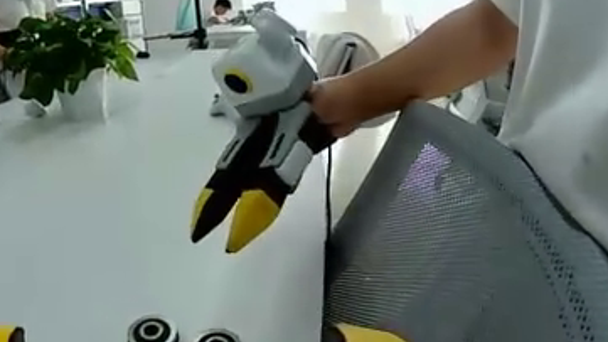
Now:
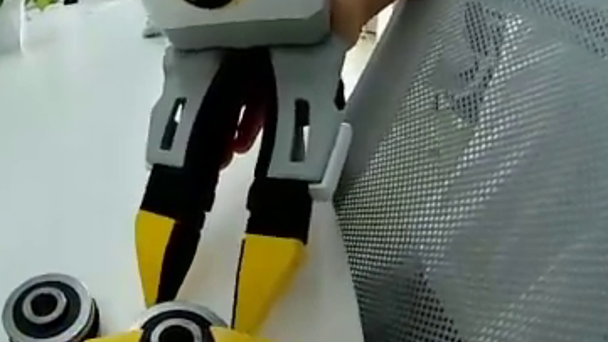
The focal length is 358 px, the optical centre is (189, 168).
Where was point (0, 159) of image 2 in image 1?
[107, 231]
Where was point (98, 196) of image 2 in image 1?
[179, 266]
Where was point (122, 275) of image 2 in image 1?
[192, 316]
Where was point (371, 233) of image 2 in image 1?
[351, 300]
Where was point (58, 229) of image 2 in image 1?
[153, 287]
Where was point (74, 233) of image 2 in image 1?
[164, 289]
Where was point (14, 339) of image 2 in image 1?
out of view
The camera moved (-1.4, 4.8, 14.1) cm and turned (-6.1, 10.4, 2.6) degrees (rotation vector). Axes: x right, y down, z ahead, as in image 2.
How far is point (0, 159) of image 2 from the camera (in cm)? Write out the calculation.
Same point in image 1: (107, 231)
Lens distortion: too large to triangulate
Depth by eye ≈ 28.7 cm
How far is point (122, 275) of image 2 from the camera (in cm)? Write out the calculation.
Same point in image 1: (192, 316)
Lens distortion: too large to triangulate
Depth by eye ≈ 17.6 cm
